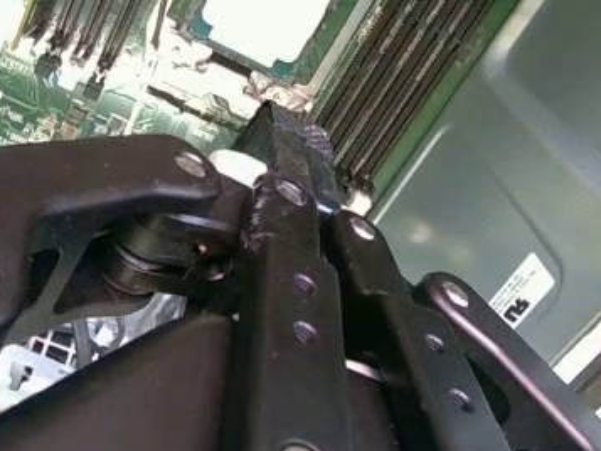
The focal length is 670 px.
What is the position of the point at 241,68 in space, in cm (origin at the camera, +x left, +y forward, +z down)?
(2.5, 27.5, -6.6)

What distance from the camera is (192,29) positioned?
0.26 metres

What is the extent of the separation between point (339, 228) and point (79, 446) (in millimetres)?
83

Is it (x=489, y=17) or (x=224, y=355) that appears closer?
(x=224, y=355)

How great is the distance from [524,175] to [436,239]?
46 mm

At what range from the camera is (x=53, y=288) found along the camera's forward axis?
0.323ft

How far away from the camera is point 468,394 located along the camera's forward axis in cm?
9.4

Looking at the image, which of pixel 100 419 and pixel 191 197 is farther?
pixel 191 197

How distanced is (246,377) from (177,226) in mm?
41

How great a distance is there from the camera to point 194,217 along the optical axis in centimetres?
11.4

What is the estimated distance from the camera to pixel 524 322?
20.7 centimetres

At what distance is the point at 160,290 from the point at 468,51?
8.37 inches

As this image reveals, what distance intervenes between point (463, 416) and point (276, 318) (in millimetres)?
26

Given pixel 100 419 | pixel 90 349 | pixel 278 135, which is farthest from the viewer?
pixel 90 349

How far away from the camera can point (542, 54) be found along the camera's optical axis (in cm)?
25.6

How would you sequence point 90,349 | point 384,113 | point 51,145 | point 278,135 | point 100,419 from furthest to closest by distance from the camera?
point 384,113 → point 90,349 → point 278,135 → point 51,145 → point 100,419

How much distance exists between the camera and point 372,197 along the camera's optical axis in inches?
12.51

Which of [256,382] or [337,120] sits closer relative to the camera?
[256,382]

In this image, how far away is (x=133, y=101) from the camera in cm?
28.3

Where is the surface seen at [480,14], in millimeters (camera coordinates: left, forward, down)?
(-73, 274, -86)

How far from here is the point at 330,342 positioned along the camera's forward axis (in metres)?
0.09

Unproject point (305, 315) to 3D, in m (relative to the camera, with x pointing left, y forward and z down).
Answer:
(-0.001, 0.090, 0.012)
